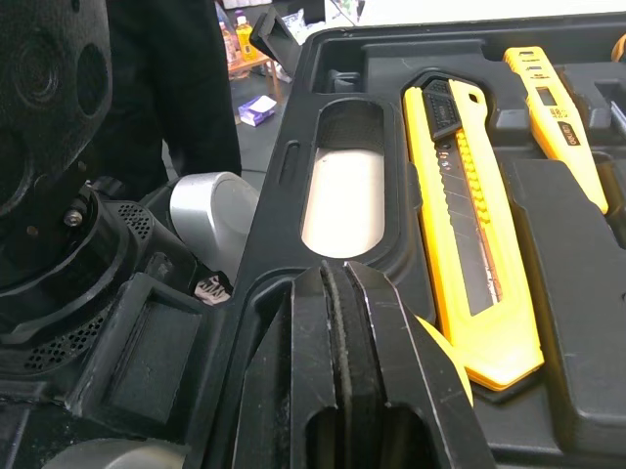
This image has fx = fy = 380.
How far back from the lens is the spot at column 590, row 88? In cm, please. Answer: 16.2 centimetres.
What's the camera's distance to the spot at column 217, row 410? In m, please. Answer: 0.081 metres.
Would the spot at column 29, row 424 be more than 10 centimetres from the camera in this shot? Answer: Yes.
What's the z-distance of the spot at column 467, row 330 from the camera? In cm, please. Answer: 10.0 centimetres.
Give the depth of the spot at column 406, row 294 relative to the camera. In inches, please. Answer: 4.3 inches.
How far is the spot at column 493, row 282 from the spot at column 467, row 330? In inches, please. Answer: 0.7 inches.
